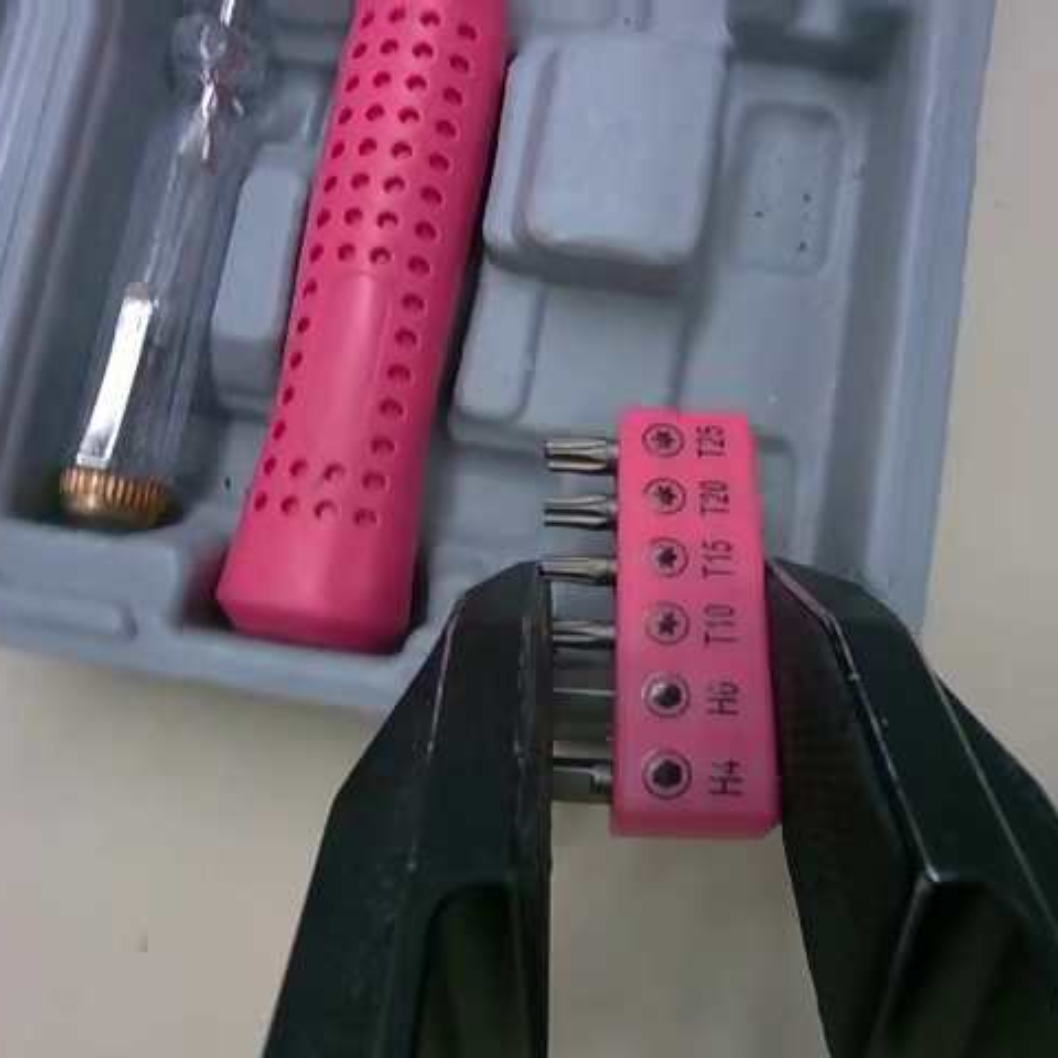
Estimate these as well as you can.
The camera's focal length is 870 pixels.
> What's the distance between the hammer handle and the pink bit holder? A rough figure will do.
0.06m.
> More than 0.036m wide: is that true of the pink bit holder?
No.
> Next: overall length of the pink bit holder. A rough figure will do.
0.05m.
